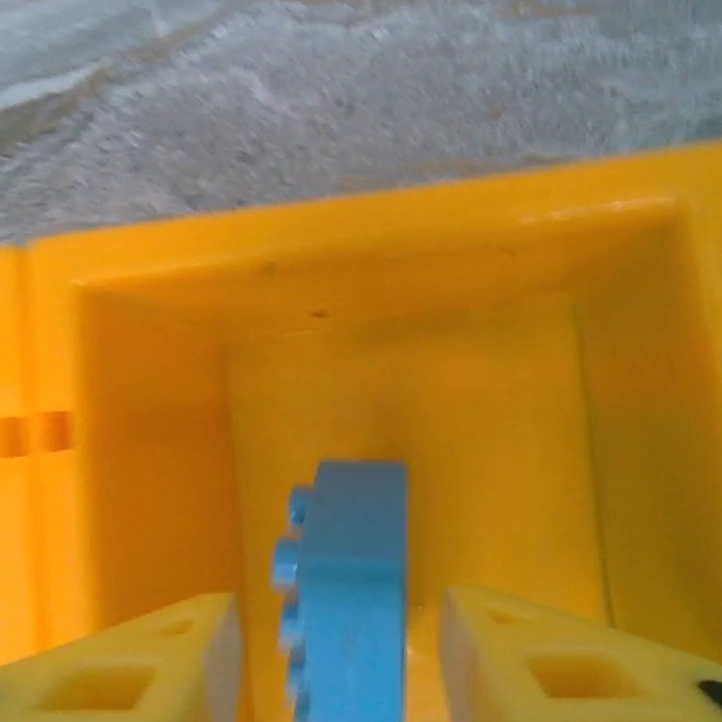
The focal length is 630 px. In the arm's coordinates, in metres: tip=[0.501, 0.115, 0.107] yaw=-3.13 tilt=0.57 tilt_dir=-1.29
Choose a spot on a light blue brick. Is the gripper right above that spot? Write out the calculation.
Light blue brick: pixel (348, 607)
Where the gripper would land: (353, 599)
Offset right in the image ≈ -0.001 m
Offset up in the image ≈ -0.001 m
Image right, in the arm's axes = (cos(yaw), sin(yaw)) = (cos(-3.13), sin(-3.13)) = (-1.000, -0.012)
Image up, in the arm's axes = (-sin(yaw), cos(yaw)) = (0.012, -1.000)
Move = offset right × image right + offset up × image up = -0.001 × (-1.000, -0.012) + (-0.001) × (0.012, -1.000) = (0.001, 0.001) m
New position = tip + move = (0.501, 0.115) + (0.001, 0.001) = (0.502, 0.116) m
Length of the move = √(0.001² + 0.001²) = 0.001 m
Lined up (within 0.02 m)? 0.001 < 0.02, so yes
